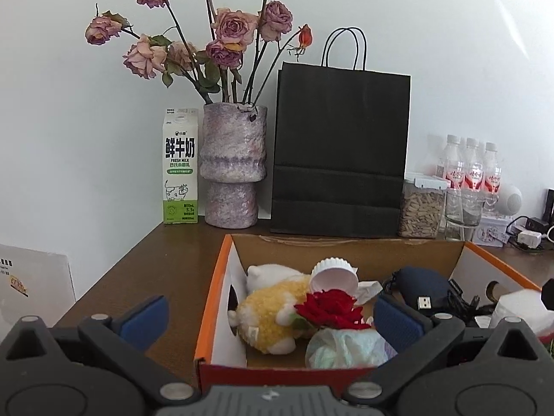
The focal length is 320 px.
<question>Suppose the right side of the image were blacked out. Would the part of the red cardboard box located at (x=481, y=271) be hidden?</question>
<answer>yes</answer>
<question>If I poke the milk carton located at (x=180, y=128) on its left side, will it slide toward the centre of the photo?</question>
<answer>yes</answer>
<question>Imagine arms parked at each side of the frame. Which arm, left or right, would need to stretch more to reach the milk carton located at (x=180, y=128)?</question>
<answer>right</answer>
